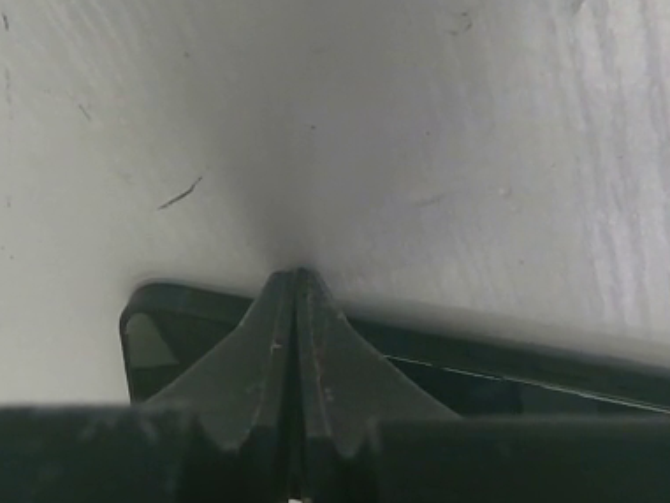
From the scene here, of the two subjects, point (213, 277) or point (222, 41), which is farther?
point (213, 277)

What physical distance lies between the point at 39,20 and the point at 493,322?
0.108 meters

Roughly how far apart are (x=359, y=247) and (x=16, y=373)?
116 mm

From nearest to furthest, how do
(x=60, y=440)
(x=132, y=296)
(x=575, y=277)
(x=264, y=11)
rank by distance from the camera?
(x=60, y=440), (x=264, y=11), (x=575, y=277), (x=132, y=296)

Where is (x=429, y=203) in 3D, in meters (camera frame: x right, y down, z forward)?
(0.018, -0.009, 0.131)

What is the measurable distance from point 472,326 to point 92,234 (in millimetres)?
86

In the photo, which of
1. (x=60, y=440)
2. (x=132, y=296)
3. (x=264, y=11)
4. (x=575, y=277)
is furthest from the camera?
(x=132, y=296)

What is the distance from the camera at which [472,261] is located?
139 millimetres

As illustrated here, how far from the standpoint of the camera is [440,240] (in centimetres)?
13.7

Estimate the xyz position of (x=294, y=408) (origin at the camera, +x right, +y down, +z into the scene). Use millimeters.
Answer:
(-6, 22, 99)

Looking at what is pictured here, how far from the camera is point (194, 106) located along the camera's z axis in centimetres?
12.4

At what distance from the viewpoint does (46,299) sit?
0.169 metres

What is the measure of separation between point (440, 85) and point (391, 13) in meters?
0.015

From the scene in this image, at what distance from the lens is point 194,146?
130 millimetres

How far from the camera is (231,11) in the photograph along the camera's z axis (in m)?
0.110

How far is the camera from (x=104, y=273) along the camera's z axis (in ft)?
0.522

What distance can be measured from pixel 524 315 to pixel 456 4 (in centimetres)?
7.0

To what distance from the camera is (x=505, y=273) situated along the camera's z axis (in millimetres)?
140

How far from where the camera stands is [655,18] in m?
0.101

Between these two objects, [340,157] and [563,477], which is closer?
[563,477]

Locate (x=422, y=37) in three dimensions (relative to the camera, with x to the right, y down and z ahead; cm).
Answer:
(1.4, -3.4, 10.8)

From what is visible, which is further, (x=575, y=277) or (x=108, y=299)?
(x=108, y=299)

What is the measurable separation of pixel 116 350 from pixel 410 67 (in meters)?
0.112
